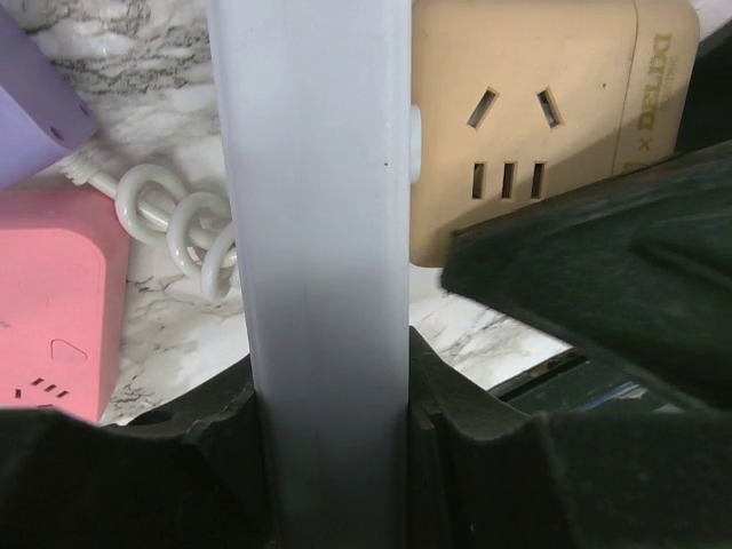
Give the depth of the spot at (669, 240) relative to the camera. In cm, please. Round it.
7
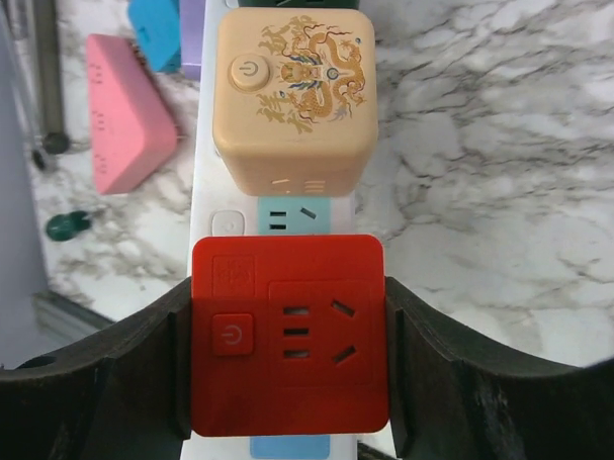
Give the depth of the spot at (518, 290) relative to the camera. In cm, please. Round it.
24
